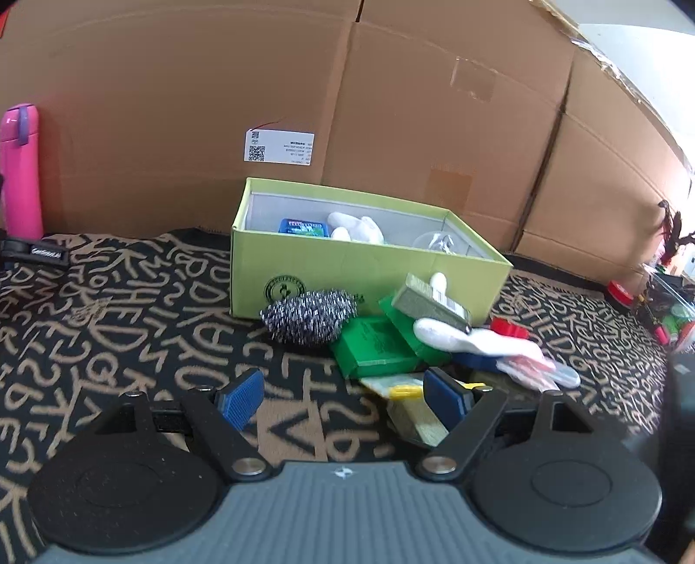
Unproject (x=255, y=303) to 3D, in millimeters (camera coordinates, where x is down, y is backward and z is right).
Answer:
(8, -277, -77)

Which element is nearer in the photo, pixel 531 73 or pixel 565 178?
pixel 531 73

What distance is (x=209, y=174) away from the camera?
1.146 feet

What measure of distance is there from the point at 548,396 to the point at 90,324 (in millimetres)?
326

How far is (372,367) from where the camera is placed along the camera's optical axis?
24.7 cm

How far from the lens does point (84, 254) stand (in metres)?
0.30

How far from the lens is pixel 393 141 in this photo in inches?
14.39

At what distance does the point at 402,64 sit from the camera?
30.7cm

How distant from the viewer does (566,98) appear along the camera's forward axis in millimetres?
344

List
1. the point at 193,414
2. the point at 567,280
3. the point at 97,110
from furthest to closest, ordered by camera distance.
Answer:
1. the point at 567,280
2. the point at 97,110
3. the point at 193,414

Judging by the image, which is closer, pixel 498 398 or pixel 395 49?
pixel 498 398

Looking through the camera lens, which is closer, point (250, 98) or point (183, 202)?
point (250, 98)

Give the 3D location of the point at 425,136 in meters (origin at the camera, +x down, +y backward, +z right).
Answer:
(-0.200, -0.367, 0.106)

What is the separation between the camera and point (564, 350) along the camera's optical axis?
35.0cm

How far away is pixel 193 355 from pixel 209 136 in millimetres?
252

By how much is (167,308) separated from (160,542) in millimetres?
277

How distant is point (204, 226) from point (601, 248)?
74.2 cm

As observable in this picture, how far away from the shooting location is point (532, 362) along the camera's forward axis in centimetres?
24.5

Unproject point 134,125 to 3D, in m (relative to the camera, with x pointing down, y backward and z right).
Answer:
(-0.202, -0.290, -0.251)

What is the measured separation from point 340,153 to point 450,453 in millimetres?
367

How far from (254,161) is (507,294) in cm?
39.6

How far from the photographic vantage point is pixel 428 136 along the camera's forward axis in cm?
36.7

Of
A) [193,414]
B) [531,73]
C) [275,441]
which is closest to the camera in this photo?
[193,414]
